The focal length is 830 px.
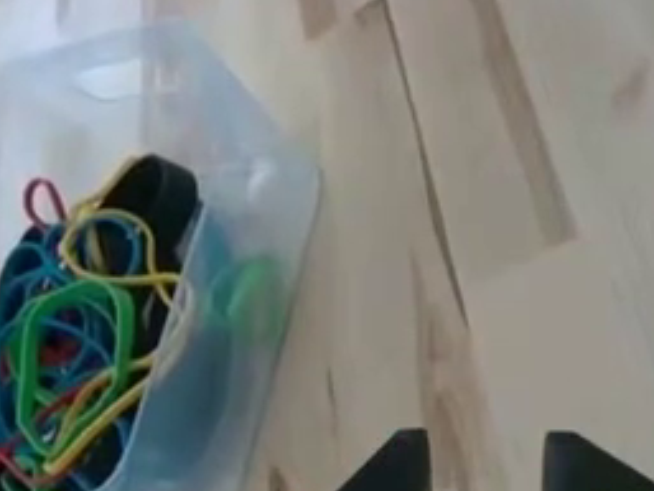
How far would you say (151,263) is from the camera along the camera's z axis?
312 millimetres

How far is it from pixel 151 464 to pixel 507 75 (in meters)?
0.186

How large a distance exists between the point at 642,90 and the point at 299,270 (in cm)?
14.2

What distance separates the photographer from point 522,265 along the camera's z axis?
26.4 centimetres

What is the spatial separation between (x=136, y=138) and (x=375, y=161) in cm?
15.9

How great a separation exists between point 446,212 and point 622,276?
0.238ft

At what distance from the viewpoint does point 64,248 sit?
321 mm

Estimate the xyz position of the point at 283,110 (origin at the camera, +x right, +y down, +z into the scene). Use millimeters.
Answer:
(-18, -58, 374)

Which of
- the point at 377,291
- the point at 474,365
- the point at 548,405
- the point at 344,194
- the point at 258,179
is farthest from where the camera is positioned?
the point at 258,179

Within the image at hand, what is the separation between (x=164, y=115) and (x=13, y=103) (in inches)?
6.03

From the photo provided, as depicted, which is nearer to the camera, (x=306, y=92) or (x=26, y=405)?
(x=26, y=405)

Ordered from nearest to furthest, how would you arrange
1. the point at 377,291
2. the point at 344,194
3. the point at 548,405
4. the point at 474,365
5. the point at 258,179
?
1. the point at 548,405
2. the point at 474,365
3. the point at 377,291
4. the point at 344,194
5. the point at 258,179

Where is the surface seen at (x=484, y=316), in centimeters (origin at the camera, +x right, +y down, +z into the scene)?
(5.2, 2.3, 26.5)

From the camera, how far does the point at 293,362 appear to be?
30.6cm

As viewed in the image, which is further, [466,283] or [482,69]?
[482,69]

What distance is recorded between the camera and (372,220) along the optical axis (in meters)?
0.313

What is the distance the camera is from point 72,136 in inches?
18.70

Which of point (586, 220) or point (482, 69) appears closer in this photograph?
point (586, 220)

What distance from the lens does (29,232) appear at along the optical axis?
14.10 inches

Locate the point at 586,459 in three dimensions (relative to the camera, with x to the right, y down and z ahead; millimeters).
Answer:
(30, 25, 92)

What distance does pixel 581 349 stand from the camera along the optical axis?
0.239 meters

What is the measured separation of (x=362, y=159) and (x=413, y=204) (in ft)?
0.120

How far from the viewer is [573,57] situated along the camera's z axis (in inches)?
11.36
